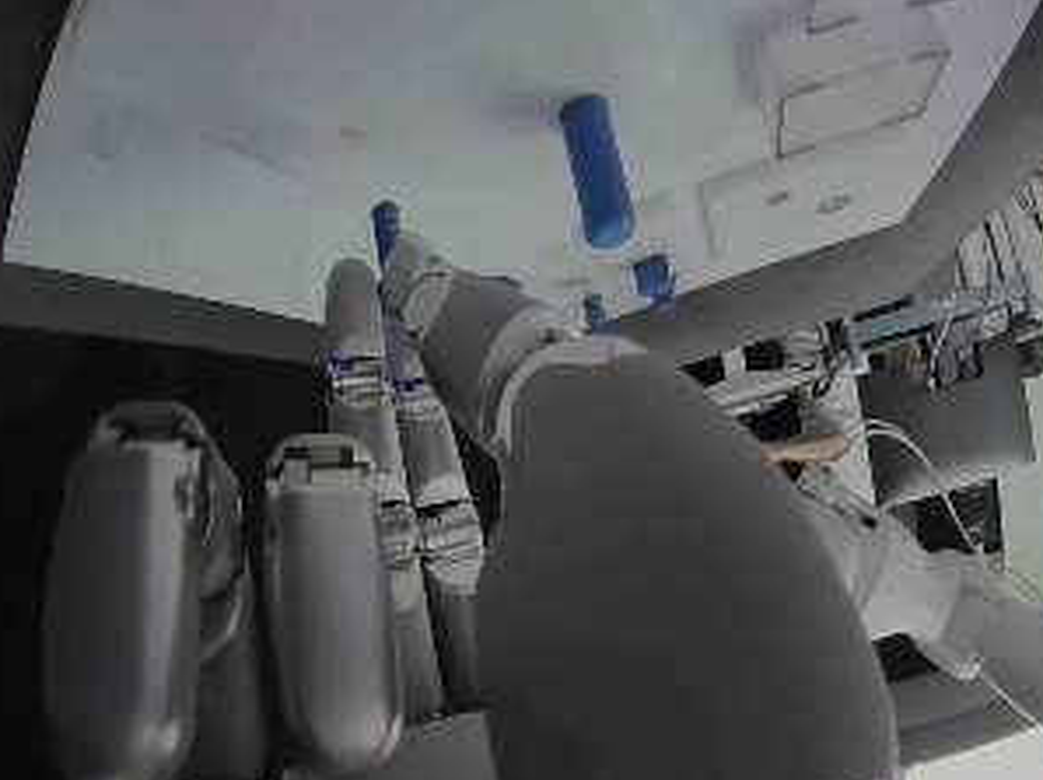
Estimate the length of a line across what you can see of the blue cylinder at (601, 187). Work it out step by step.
Real span ≈ 4.1 cm
Edge pixels: (579, 98), (615, 244)
Span in the image = √((615 - 579)² + (244 - 98)²) = 150 px
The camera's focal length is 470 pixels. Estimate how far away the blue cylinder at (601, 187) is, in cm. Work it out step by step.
Depth = focal length · real span / span in the image = 470 · 4.1 / 150 = 12.8 cm
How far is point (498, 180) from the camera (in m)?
0.176
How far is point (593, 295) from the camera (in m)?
0.307
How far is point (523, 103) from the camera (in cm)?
13.9
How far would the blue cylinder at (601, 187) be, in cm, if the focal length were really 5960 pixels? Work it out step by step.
Depth = focal length · real span / span in the image = 5960 · 4.1 / 150 = 162.9 cm
